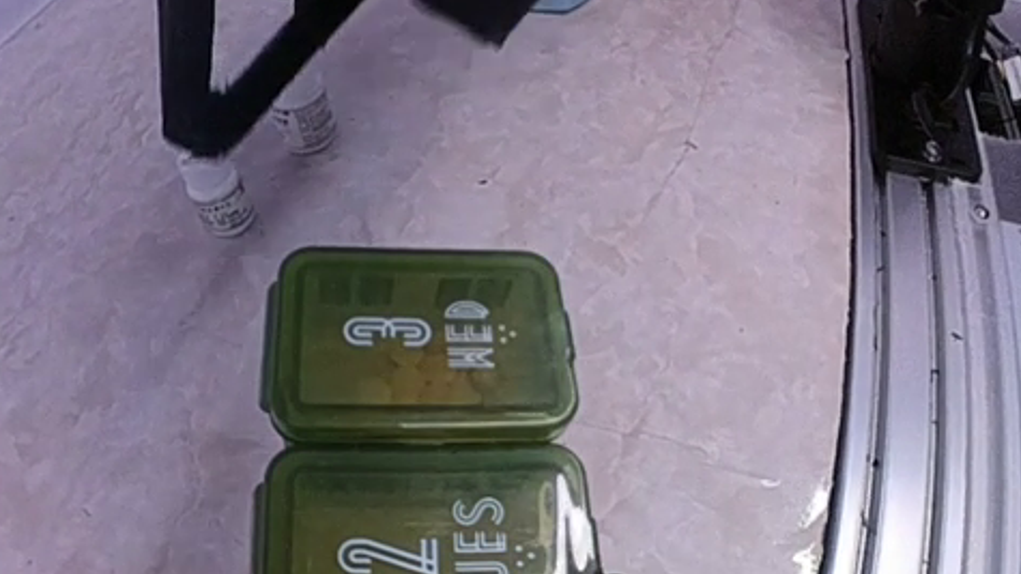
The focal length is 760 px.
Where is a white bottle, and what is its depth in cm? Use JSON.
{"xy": [302, 115], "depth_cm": 42.6}
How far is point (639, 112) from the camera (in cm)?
43.2
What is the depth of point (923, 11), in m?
0.362
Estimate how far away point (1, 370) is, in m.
0.368
